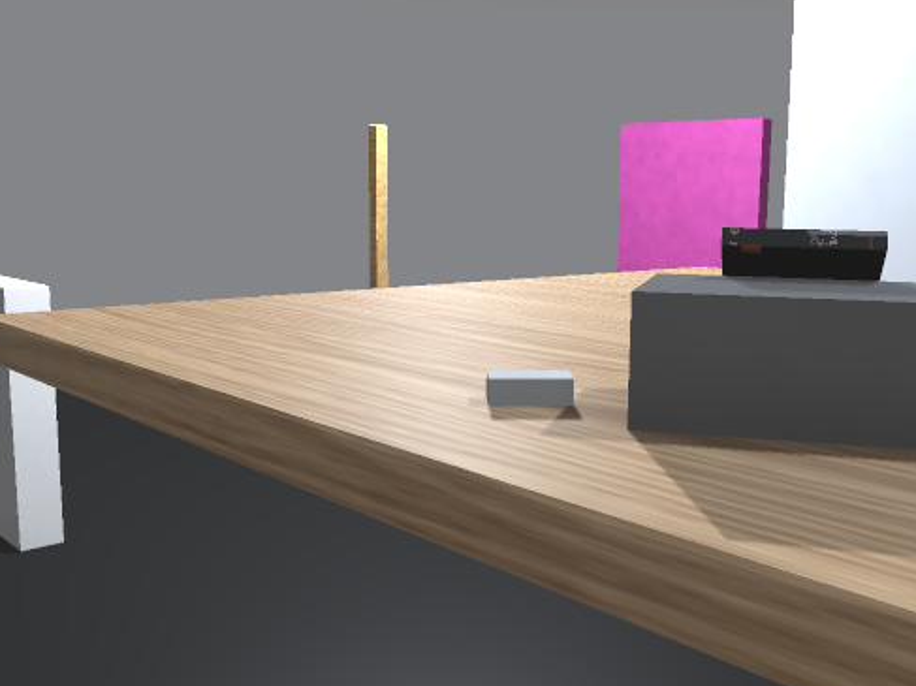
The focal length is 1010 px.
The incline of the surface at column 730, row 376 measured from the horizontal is 90 deg.
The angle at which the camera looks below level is 9 deg.
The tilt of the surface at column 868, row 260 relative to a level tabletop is 34 deg.
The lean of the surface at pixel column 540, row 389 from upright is 0 deg.
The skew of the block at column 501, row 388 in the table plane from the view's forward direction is 89 deg.
